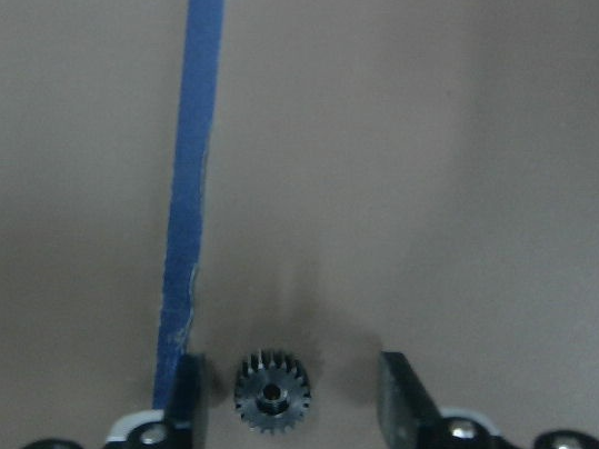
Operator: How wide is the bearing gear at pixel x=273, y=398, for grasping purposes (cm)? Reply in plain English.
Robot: From the image, the width of the bearing gear at pixel x=273, y=398 is estimated at 2.2 cm.
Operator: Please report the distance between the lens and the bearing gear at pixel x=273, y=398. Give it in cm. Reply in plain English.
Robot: From the viewpoint of this photo, the bearing gear at pixel x=273, y=398 is 15.1 cm away.
